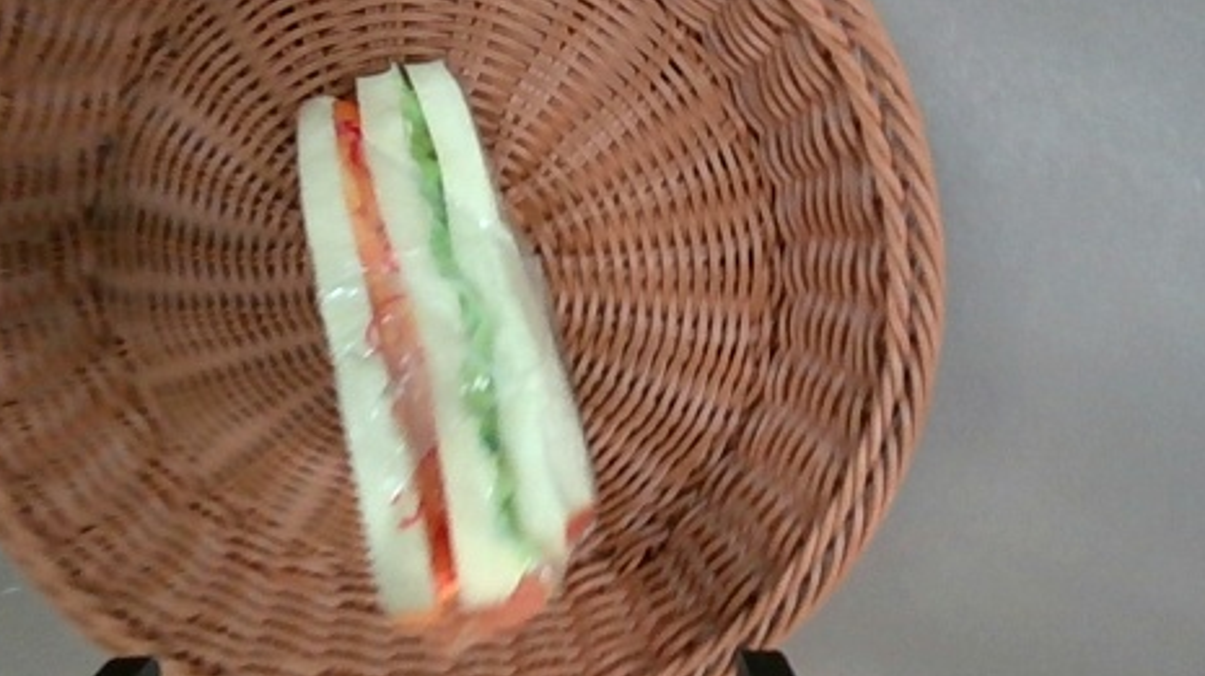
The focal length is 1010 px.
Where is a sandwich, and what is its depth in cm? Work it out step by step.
Position in the image: (441, 353)
Edge pixels: (336, 369), (549, 326)
Size in the image = √((549 - 336)² + (369 - 326)²) = 217 px
True size ≈ 5.3 cm
Depth = focal length × true size / size in the image = 1010 × 5.3 / 217 = 24.7 cm
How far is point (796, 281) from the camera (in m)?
0.310
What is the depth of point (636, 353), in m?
0.317
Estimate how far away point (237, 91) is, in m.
0.302
